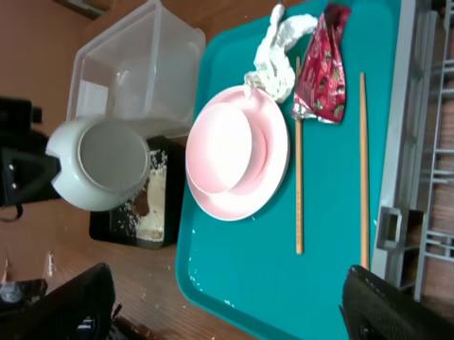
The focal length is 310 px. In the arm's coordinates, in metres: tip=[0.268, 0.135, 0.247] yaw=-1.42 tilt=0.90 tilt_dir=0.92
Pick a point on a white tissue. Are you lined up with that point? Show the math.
White tissue: at (270, 78)
Where the gripper would land if lowered straight down: (377, 248)
Offset right in the image ≈ -0.132 m
Offset up in the image ≈ 0.195 m
Image right, in the arm's axes = (cos(yaw), sin(yaw)) = (cos(-1.42), sin(-1.42)) = (0.150, -0.989)
Image up, in the arm's axes = (-sin(yaw), cos(yaw)) = (0.989, 0.150)
Move = offset right * image right + offset up * image up = -0.132 * (0.150, -0.989) + 0.195 * (0.989, 0.150) = (0.173, 0.160) m
Target = tip + move = (0.268, 0.135) + (0.173, 0.160) = (0.441, 0.295) m
Distance to move = sqrt(0.173^2 + 0.160^2) = 0.236 m
Lined up (within 0.02 m)? 0.236 >= 0.02, so no
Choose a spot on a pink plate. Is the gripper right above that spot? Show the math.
Pink plate: at (231, 206)
Where the gripper would land if lowered straight down: (377, 248)
Offset right in the image ≈ -0.212 m
Offset up in the image ≈ 0.039 m
Image right, in the arm's axes = (cos(yaw), sin(yaw)) = (cos(-1.42), sin(-1.42)) = (0.150, -0.989)
Image up, in the arm's axes = (-sin(yaw), cos(yaw)) = (0.989, 0.150)
Move = offset right * image right + offset up * image up = -0.212 * (0.150, -0.989) + 0.039 * (0.989, 0.150) = (0.007, 0.216) m
Target = tip + move = (0.268, 0.135) + (0.007, 0.216) = (0.275, 0.351) m
Distance to move = sqrt(0.007^2 + 0.216^2) = 0.216 m
Lined up (within 0.02 m)? 0.216 >= 0.02, so no
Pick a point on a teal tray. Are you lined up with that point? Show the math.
Teal tray: at (269, 288)
Where the gripper would land if lowered straight down: (377, 248)
Offset right in the image ≈ -0.159 m
Offset up in the image ≈ -0.064 m
Image right, in the arm's axes = (cos(yaw), sin(yaw)) = (cos(-1.42), sin(-1.42)) = (0.150, -0.989)
Image up, in the arm's axes = (-sin(yaw), cos(yaw)) = (0.989, 0.150)
Move = offset right * image right + offset up * image up = -0.159 * (0.150, -0.989) + (-0.064) * (0.989, 0.150) = (-0.087, 0.148) m
Target = tip + move = (0.268, 0.135) + (-0.087, 0.148) = (0.181, 0.283) m
Distance to move = sqrt((-0.087)^2 + 0.148^2) = 0.172 m
Lined up (within 0.02 m)? 0.172 >= 0.02, so no
